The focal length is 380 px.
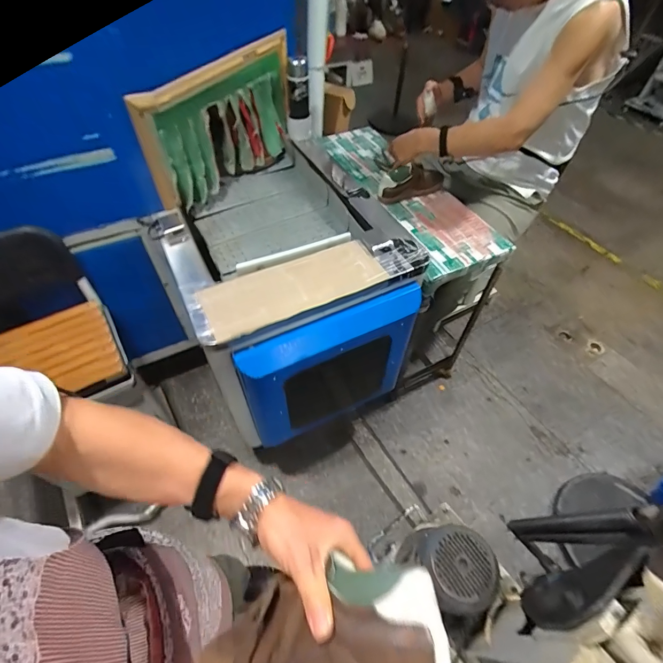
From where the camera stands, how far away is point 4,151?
2.484 ft

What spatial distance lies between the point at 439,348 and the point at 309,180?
37.03 inches

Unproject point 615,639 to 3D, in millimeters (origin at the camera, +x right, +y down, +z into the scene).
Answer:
(365, 397, 486)

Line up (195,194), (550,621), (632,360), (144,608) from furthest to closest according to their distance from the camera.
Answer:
(632,360) → (195,194) → (550,621) → (144,608)

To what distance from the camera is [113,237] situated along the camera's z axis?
1013 mm

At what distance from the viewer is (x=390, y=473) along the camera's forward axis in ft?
4.45

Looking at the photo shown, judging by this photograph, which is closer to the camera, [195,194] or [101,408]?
[101,408]

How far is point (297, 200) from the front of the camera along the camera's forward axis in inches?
42.76

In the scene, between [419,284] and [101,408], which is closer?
[101,408]

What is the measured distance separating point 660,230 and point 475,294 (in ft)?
3.94

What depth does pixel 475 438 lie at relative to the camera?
141.8cm

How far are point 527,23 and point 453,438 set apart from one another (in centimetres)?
126.3

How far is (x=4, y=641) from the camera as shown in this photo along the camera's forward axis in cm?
21.4

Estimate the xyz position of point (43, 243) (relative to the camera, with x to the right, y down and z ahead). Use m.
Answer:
(-0.684, -0.210, 0.896)

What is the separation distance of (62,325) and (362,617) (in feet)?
3.19

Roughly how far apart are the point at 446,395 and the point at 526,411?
12.20 inches

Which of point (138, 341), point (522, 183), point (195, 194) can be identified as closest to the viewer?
point (195, 194)

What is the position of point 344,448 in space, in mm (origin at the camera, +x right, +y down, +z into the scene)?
(47, 435, 1400)

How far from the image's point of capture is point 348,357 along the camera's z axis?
3.088ft

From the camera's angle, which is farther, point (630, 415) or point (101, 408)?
point (630, 415)

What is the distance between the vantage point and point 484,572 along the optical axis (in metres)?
0.79

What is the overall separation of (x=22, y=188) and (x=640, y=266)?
8.699 feet

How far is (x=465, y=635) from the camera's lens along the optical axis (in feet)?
2.88
